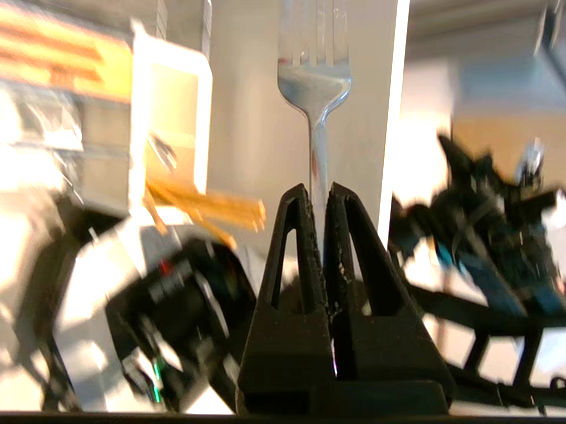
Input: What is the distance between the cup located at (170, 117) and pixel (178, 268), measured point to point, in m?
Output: 0.479 m
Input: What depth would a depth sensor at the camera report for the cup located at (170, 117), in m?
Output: 0.418 m
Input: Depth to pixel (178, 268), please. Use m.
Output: 0.827 m
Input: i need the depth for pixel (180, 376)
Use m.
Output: 0.839 m
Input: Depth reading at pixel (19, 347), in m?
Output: 0.821 m
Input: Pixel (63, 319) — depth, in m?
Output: 0.652 m
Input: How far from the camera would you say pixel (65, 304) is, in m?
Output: 0.653 m
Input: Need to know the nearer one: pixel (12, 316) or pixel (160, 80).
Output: pixel (160, 80)
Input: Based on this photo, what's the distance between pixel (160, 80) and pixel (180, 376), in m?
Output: 0.669 m
